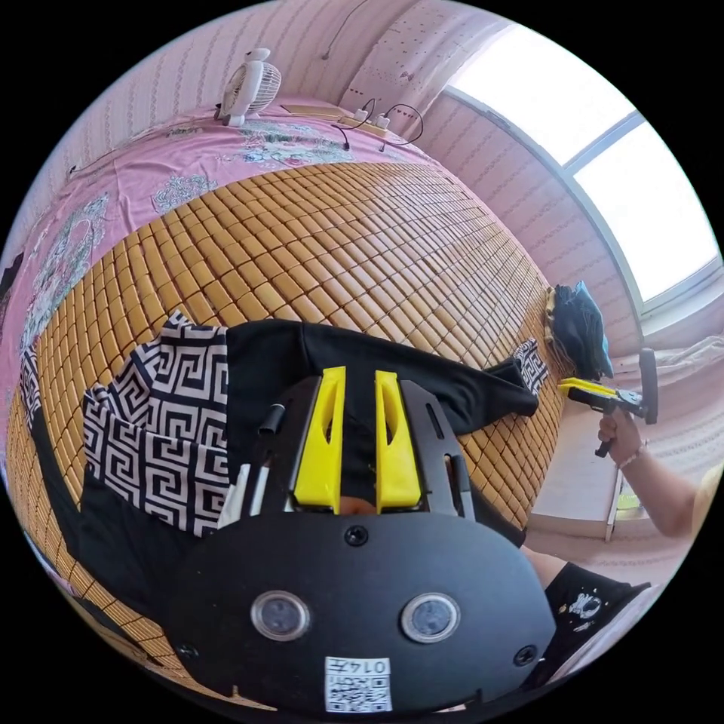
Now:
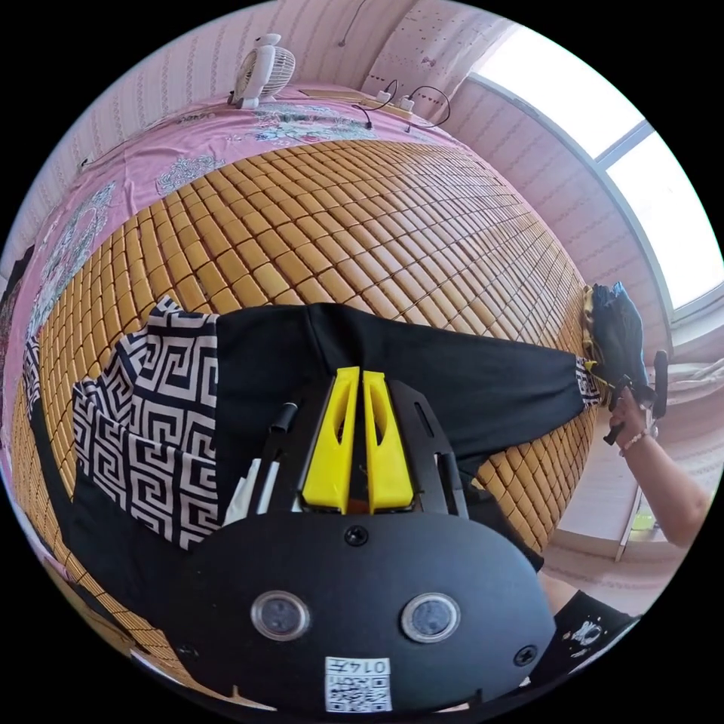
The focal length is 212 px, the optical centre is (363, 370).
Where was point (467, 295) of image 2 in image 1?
[431, 304]
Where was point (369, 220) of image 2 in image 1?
[348, 243]
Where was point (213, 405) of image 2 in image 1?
[224, 402]
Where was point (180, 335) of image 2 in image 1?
[193, 345]
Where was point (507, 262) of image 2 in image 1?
[469, 273]
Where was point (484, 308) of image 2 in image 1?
[446, 314]
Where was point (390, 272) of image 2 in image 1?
[366, 288]
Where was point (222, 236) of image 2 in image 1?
[223, 257]
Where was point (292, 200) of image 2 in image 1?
[282, 225]
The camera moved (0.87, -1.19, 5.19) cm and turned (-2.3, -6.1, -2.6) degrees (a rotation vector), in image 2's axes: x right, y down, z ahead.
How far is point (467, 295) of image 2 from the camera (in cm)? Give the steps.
Match in image 1: (431, 304)
Lens distortion: too large to triangulate
Depth ≈ 27.6 cm
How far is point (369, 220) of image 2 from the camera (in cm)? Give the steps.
Match in image 1: (348, 243)
Lens distortion: too large to triangulate
Depth ≈ 25.8 cm
